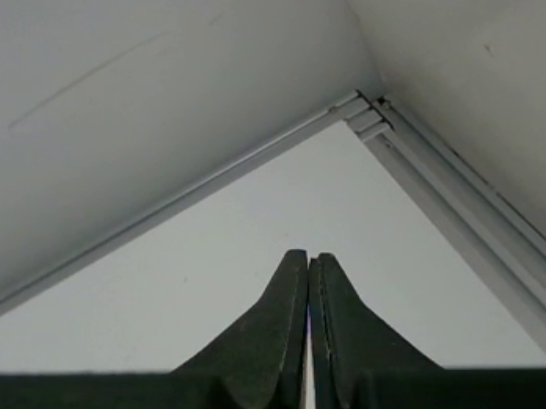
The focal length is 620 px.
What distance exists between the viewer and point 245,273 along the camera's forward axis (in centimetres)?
55.9

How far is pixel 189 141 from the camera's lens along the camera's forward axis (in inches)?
27.26

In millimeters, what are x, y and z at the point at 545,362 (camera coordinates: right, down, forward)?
(180, 105, 398)

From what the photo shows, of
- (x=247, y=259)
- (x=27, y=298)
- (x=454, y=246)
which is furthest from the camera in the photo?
(x=27, y=298)

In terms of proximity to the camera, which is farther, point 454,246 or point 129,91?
point 129,91

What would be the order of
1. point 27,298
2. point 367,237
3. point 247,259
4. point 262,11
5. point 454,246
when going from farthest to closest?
1. point 27,298
2. point 262,11
3. point 247,259
4. point 367,237
5. point 454,246

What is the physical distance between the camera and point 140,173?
694 millimetres

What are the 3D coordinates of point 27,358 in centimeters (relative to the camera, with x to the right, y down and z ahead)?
(-22.8, 14.3, 60.0)

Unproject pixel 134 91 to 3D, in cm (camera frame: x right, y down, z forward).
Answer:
(-14.1, -11.7, 64.1)

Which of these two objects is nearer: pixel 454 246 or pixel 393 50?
pixel 454 246

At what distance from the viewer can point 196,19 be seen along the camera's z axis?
61.8 centimetres

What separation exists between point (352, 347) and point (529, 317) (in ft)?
1.265

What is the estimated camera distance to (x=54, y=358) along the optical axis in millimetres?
585

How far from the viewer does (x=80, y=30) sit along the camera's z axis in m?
0.593

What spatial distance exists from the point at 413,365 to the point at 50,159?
24.84 inches

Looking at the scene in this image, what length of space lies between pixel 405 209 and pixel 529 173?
118 mm

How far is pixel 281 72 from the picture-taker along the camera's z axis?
0.678 m

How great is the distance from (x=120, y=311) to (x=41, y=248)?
0.172 meters

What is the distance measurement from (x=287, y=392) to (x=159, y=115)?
2.024 ft

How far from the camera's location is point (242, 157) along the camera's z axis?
2.317 ft

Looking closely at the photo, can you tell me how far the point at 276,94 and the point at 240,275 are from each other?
23.0cm

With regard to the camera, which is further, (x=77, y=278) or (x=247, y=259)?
(x=77, y=278)

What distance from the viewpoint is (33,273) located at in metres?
0.727
